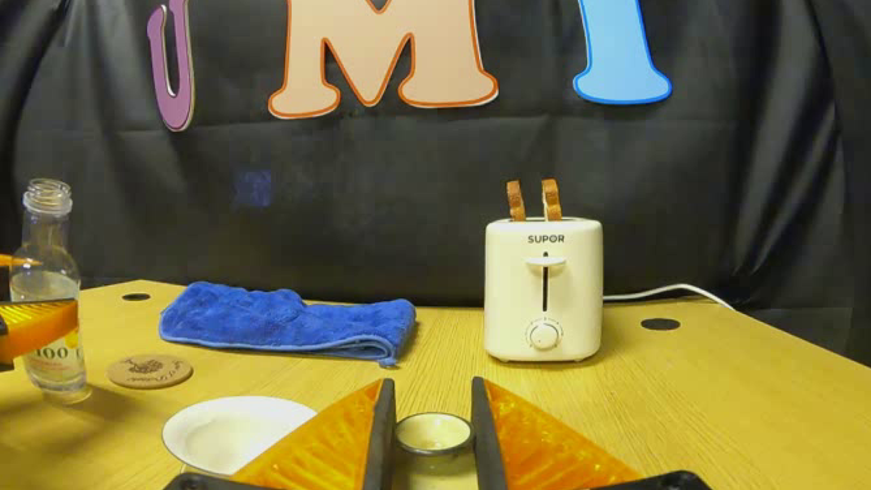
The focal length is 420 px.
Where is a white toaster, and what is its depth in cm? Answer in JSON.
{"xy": [544, 256], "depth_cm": 40.8}
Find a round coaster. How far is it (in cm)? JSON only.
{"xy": [151, 370], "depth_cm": 32.1}
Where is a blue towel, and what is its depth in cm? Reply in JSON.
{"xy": [225, 318], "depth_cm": 48.2}
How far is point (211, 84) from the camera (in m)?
0.669
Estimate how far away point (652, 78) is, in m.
0.584
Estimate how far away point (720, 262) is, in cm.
58.1
